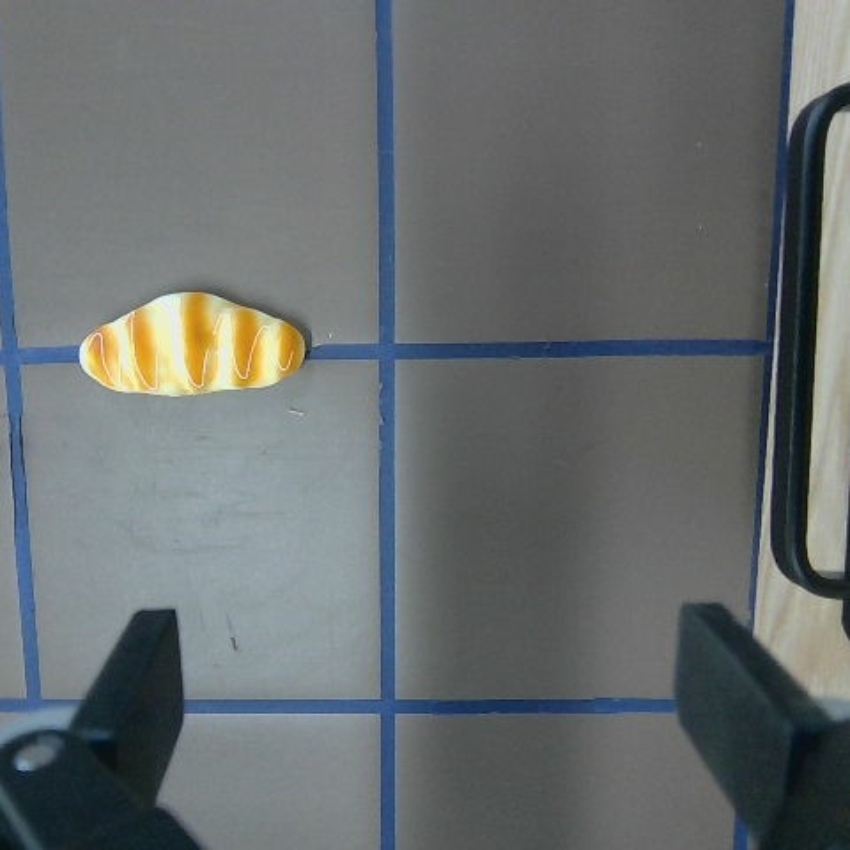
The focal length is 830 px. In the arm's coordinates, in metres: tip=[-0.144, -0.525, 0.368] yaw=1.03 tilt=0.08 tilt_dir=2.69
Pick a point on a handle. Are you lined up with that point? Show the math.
Handle: pixel (799, 355)
Where the gripper would land: (405, 412)
Error right in the picture ≈ 0.168 m
Error up in the picture ≈ 0.041 m
Picture right, in the arm's axes = (cos(yaw), sin(yaw)) = (cos(1.03), sin(1.03)) = (0.515, 0.857)
Picture up, in the arm's axes = (-sin(yaw), cos(yaw)) = (-0.857, 0.515)
Move = error right × picture right + error up × picture up = 0.168 × (0.515, 0.857) + 0.041 × (-0.857, 0.515) = (0.051, 0.165) m
Goal = tip + move = (-0.144, -0.525) + (0.051, 0.165) = (-0.093, -0.360) m
Distance to move = √(0.051² + 0.165²) = 0.173 m
Lined up (within 0.02 m)? 0.173 ≥ 0.02, so no
